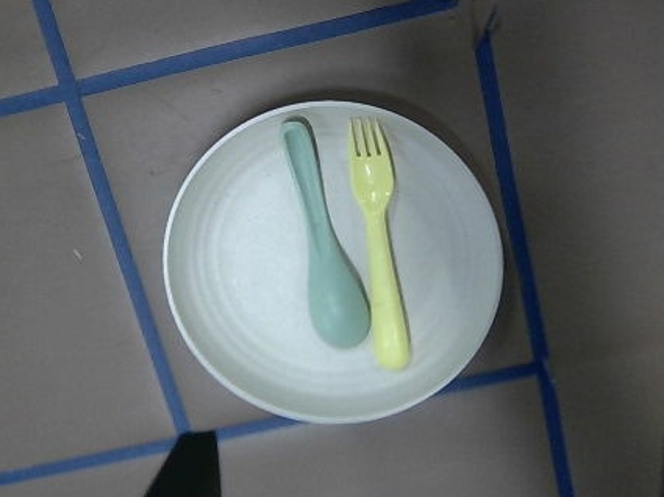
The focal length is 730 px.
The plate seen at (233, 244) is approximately 207 mm in width.
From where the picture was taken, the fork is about 436 mm away.
